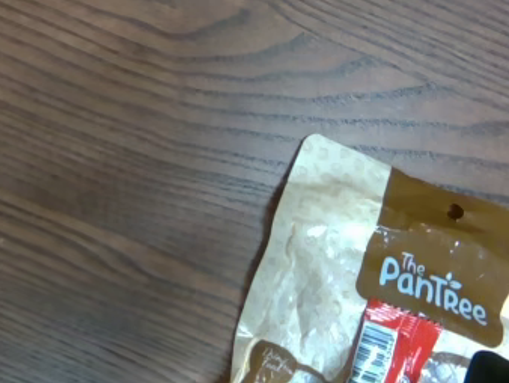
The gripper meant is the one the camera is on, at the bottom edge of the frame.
From the tips of the fingers, how far is it to the packet seen at [408, 245], in cm?
Answer:
Approximately 15.7 cm
What's the approach-axis offset to the barcode from the fingertips, in cm?
Answer:
Approximately 9.2 cm
By how much, and which way, is the barcode off to the side of the gripper, in cm?
Answer:
7.9 cm to the right
